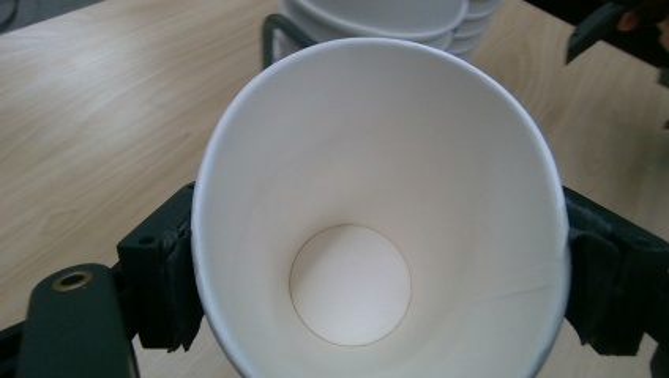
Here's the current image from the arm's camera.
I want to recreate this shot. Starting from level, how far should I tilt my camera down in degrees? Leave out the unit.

55

